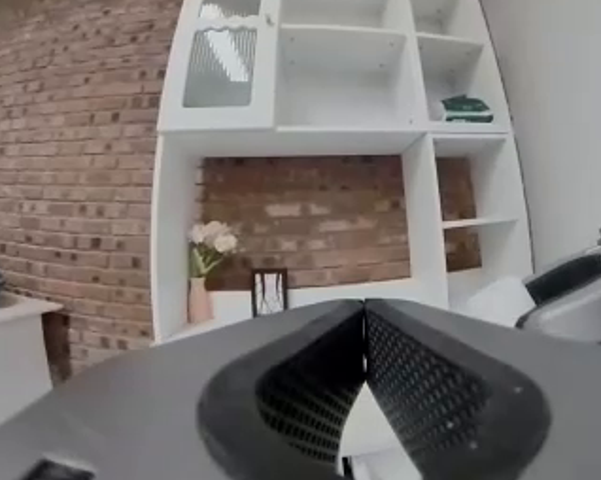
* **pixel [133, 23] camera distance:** 101.0 centimeters
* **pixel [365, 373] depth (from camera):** 12.0 centimeters
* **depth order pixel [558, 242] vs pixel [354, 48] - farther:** pixel [558, 242]
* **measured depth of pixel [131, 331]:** 106.4 centimeters
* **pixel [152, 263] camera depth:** 72.3 centimeters
